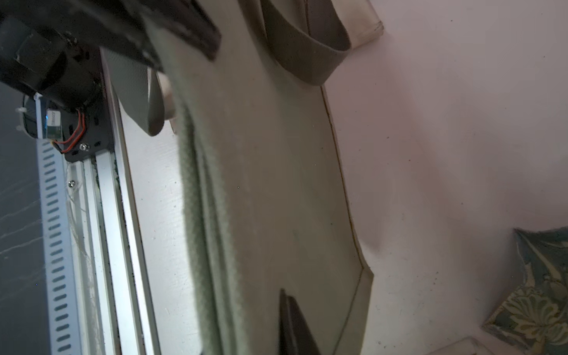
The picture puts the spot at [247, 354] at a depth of 64 millimetres.
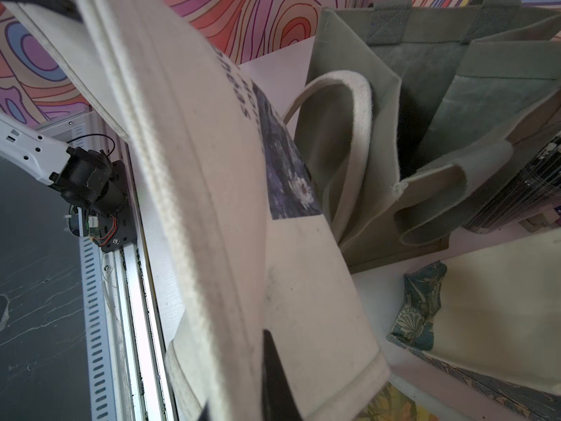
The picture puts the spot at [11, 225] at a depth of 457 millimetres.
